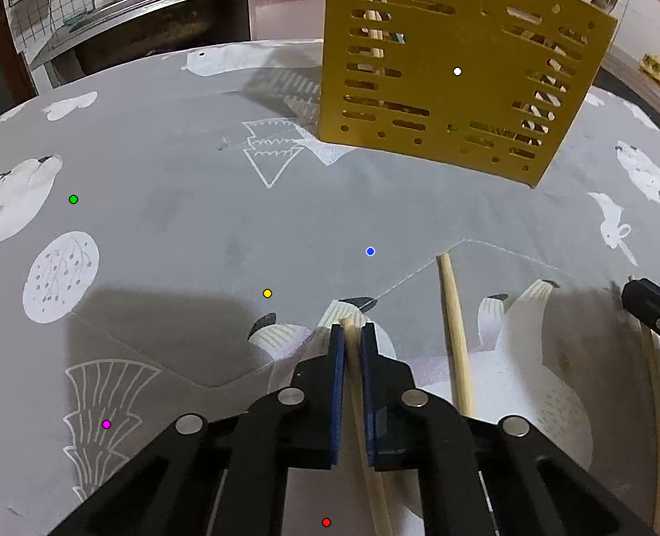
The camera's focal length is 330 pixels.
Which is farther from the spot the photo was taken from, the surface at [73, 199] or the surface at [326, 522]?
surface at [73, 199]
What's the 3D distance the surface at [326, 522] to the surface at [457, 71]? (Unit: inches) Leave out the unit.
8
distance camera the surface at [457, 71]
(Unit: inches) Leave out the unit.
5
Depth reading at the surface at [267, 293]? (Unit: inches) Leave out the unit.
5
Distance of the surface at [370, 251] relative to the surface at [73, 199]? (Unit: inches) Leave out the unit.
8
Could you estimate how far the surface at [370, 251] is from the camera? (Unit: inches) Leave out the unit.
6
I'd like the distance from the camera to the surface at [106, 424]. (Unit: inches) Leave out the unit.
4
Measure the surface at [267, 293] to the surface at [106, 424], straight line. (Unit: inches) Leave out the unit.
4
